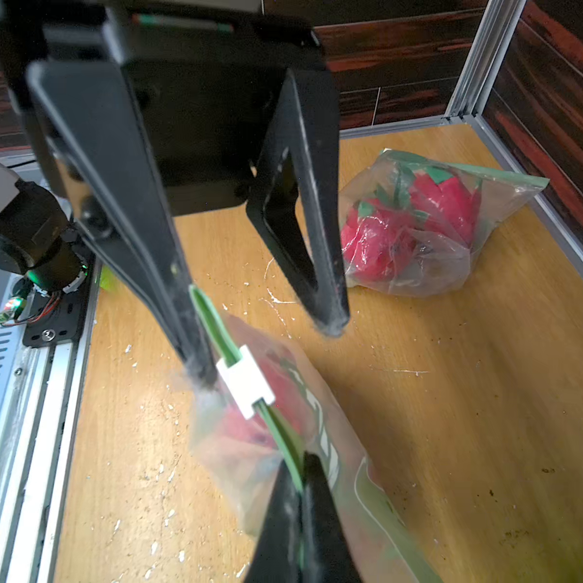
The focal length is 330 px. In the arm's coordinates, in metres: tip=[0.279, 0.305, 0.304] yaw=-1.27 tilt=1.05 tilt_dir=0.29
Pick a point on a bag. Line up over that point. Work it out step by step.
Bag: at (421, 211)
Going straight down, the gripper lands at: (288, 509)
Offset right in the picture ~ 0.169 m
Offset up in the picture ~ 0.304 m
Picture right, in the arm's axes = (cos(yaw), sin(yaw)) = (cos(-1.27), sin(-1.27)) = (0.296, -0.955)
Picture up, in the arm's axes = (-sin(yaw), cos(yaw)) = (0.955, 0.296)
Move = offset right * picture right + offset up * picture up = 0.169 * (0.296, -0.955) + 0.304 * (0.955, 0.296) = (0.340, -0.071) m
Goal = tip + move = (0.279, 0.305) + (0.340, -0.071) = (0.619, 0.234) m
Distance to move = sqrt(0.340**2 + (-0.071)**2) = 0.347 m
Lined up to begin with (within 0.02 m)? 0.347 >= 0.02, so no
